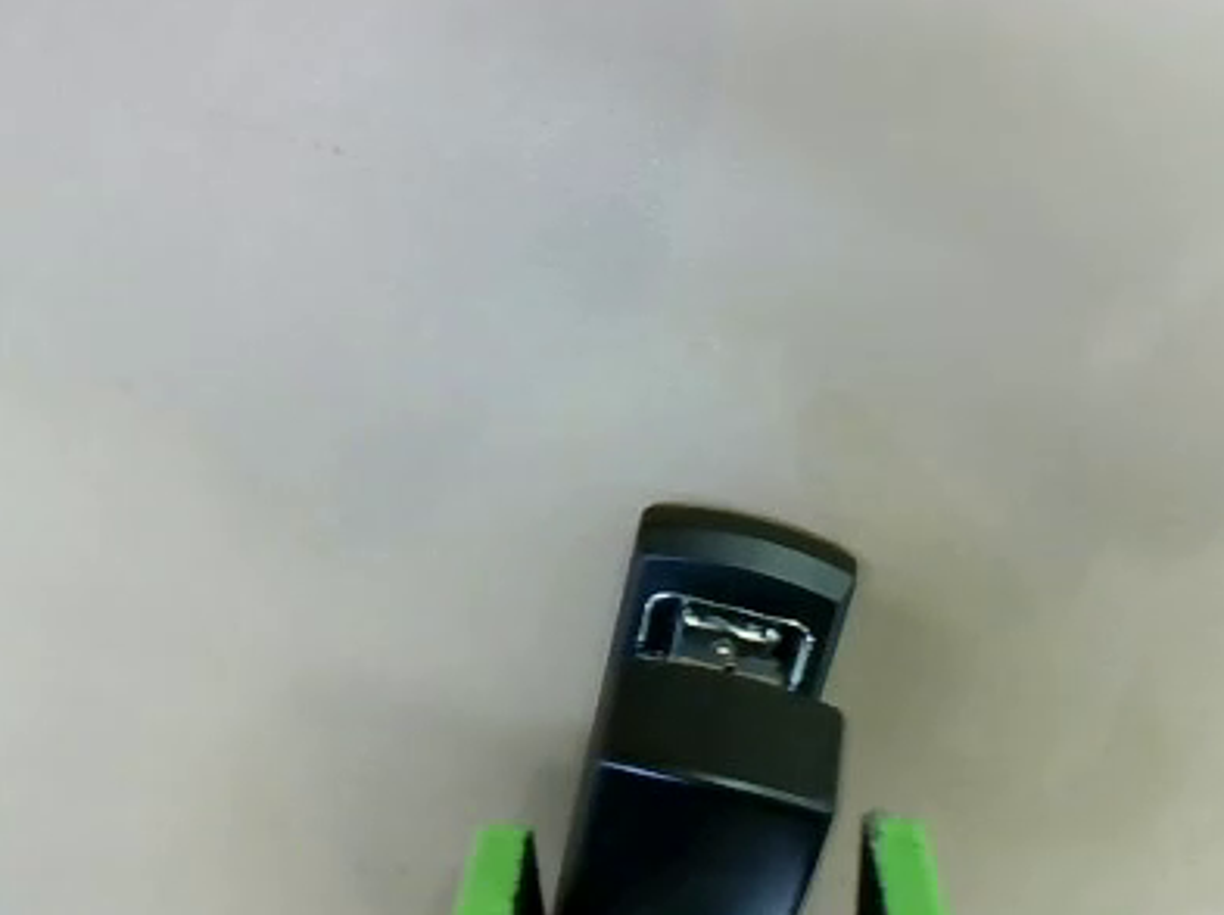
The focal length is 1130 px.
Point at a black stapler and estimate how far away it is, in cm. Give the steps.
Position in the image: (696, 792)
Opposite edges: (575, 829), (805, 898)
Size in pixels = √((805 − 575)² + (898 − 829)²) = 240 px
Real size ≈ 2.7 cm
Distance = focal length × real size / size in pixels = 1130 × 2.7 / 240 = 12.7 cm
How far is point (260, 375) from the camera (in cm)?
16.8
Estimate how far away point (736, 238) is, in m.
0.154
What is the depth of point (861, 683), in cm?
17.5
